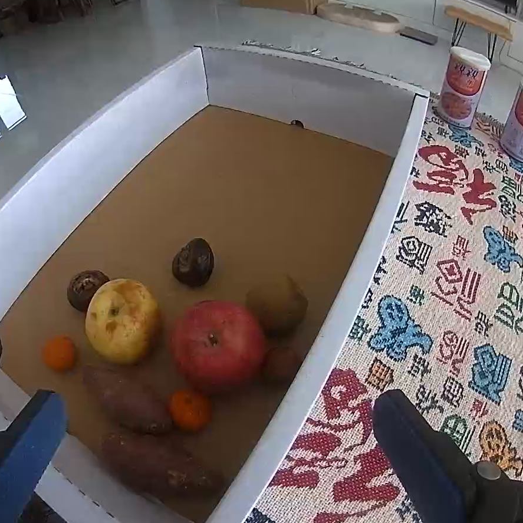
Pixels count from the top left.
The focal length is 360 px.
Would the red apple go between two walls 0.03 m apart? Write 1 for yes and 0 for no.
0
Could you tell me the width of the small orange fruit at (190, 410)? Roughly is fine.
0.03 m
